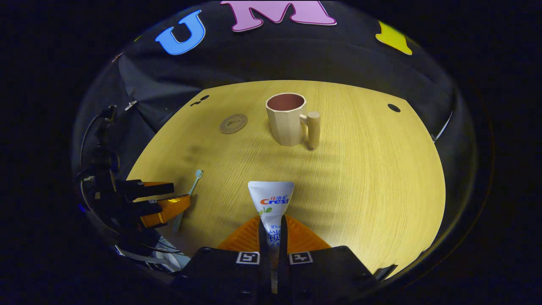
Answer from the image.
Relative to the camera, pixel (218, 184) sits at a depth of ten inches.
The scene depth at pixel (277, 128) is ten inches.
The estimated depth of pixel (204, 61) from the camera is seventeen inches.
The scene depth at pixel (203, 212) is nine inches.
